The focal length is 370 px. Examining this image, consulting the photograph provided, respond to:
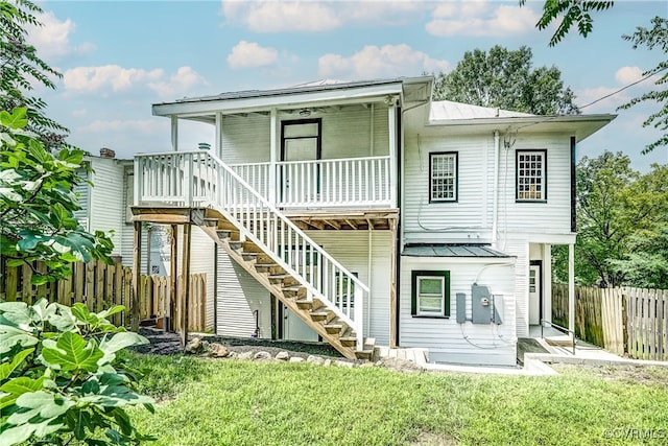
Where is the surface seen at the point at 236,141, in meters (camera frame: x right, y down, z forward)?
(-2.67, -2.23, 10.23)

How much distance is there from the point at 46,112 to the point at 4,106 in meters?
2.14

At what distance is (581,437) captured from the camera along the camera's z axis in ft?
12.1

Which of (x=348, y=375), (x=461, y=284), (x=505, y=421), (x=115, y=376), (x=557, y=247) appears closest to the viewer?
(x=115, y=376)

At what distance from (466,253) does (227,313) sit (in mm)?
6436

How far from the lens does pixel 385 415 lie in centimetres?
400

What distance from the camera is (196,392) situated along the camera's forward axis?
460 cm

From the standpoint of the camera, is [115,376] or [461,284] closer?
[115,376]

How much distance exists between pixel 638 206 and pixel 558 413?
14.2 metres

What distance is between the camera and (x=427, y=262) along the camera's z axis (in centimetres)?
902

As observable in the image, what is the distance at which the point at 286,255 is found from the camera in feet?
29.3

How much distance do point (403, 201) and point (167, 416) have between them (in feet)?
26.0

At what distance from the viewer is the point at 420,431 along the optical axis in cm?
372

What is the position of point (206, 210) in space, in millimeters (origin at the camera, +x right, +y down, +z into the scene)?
(-2455, -241, 7168)

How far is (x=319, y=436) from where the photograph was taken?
11.7 feet

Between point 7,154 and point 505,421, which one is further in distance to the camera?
point 505,421

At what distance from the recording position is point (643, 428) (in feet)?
12.8

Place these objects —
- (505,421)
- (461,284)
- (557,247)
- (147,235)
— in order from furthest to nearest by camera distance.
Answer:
(557,247) > (147,235) > (461,284) > (505,421)

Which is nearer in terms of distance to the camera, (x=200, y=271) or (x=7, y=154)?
(x=7, y=154)

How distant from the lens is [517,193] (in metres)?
10.3

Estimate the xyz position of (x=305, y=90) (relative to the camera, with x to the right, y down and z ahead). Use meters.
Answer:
(-0.60, -2.79, 7.86)

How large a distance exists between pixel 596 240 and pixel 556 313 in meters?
5.98

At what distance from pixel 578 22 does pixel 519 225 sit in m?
8.29
